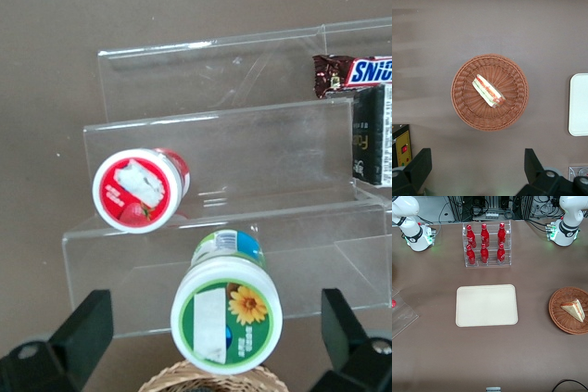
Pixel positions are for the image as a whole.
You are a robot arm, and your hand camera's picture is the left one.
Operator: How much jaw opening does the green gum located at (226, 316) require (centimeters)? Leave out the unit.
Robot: 5.3
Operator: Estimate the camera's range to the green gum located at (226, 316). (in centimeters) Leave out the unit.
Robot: 16.9
